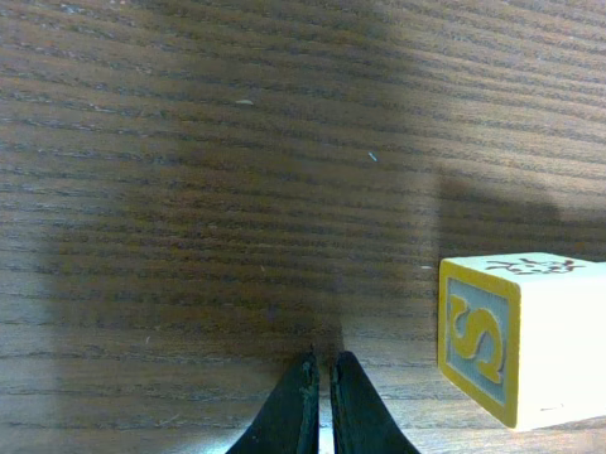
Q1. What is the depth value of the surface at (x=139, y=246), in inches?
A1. 3.4 inches

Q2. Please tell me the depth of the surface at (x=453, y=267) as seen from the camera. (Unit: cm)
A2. 9.5 centimetres

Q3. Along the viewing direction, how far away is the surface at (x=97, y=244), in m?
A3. 0.086 metres

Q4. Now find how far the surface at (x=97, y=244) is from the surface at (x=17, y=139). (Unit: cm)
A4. 2.5 centimetres

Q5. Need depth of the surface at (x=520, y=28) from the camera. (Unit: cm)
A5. 10.1 centimetres

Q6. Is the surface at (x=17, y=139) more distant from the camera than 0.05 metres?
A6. yes

